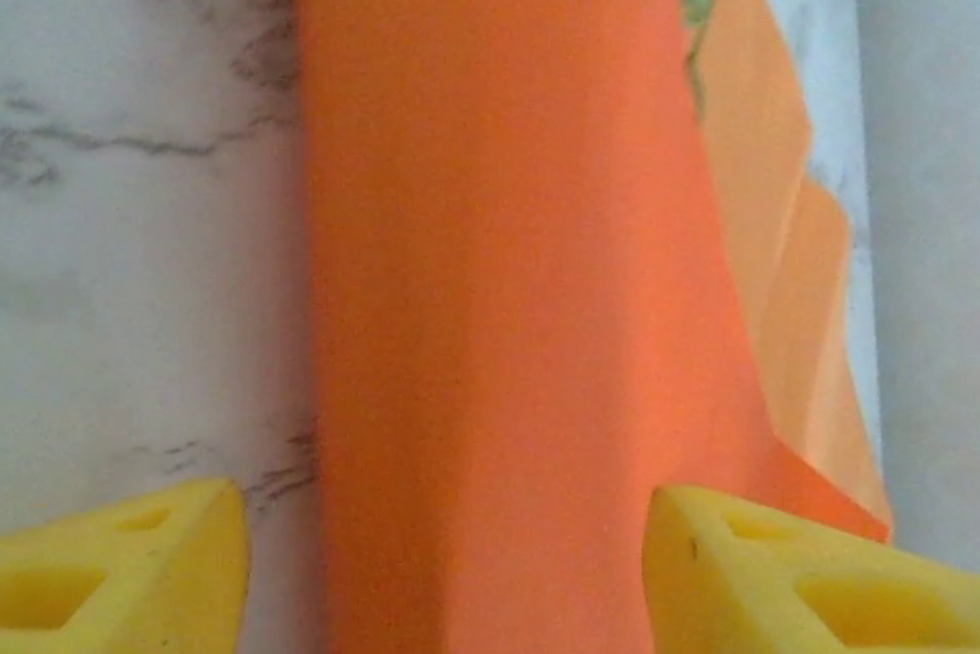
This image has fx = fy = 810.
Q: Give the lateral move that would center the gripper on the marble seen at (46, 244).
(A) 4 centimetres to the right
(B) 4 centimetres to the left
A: (B) 4 centimetres to the left
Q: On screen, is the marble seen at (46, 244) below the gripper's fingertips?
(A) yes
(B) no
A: (B) no
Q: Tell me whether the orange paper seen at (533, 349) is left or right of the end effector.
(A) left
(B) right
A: (B) right
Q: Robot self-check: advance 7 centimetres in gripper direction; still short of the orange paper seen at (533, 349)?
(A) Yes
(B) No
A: (B) No
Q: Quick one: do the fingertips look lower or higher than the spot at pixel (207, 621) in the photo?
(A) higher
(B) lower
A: (A) higher
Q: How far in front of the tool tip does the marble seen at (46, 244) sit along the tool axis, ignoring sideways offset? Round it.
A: 1 centimetre
